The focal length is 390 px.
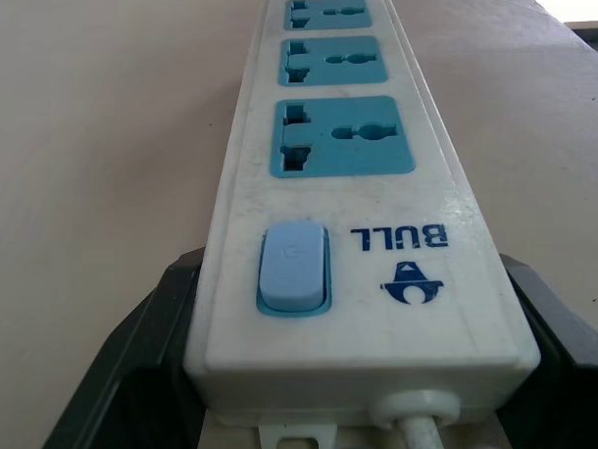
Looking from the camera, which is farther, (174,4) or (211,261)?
(174,4)

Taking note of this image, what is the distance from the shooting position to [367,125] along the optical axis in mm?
98

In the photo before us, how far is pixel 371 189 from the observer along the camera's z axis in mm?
81

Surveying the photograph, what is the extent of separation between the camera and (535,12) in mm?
225

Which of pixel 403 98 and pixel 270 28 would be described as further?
pixel 270 28

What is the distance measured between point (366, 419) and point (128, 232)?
0.090 metres

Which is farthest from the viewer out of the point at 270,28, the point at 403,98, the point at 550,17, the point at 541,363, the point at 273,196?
the point at 550,17

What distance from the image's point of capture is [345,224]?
0.075m

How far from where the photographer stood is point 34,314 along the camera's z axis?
0.345 feet

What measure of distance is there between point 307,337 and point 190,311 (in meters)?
0.022

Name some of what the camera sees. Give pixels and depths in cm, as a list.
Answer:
- blue end switch [293, 268]: 6.5 cm

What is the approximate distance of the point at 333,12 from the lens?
5.97 inches

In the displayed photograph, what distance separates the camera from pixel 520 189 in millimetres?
132

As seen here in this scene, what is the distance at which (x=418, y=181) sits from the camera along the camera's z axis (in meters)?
0.082

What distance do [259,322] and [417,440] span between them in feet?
0.108

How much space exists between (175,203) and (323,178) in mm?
66

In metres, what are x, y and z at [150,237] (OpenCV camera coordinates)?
(-0.046, 0.004, 0.121)

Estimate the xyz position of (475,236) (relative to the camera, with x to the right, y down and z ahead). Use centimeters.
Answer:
(3.3, 0.2, 7.2)
